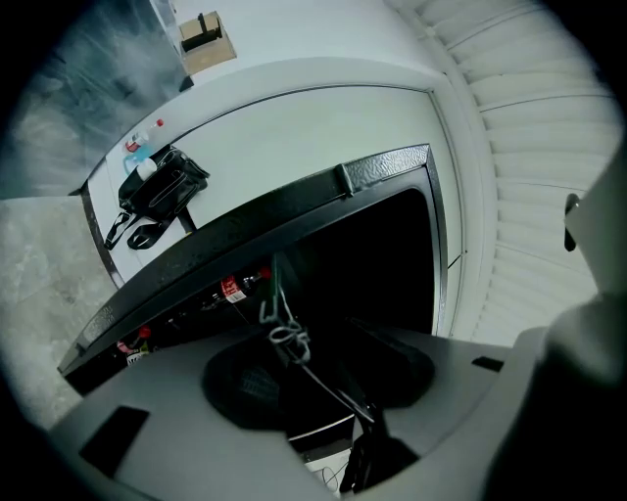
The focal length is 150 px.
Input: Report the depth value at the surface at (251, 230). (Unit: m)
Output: 0.08
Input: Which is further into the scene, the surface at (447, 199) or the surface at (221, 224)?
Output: surface at (447, 199)
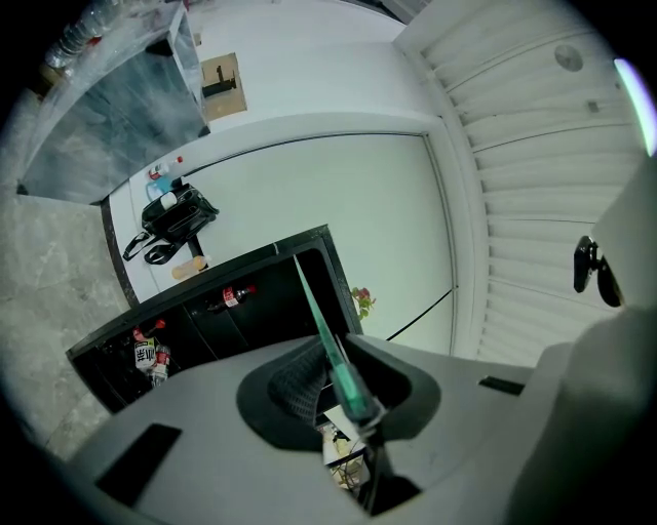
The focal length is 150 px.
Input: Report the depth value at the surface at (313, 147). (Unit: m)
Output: 0.89
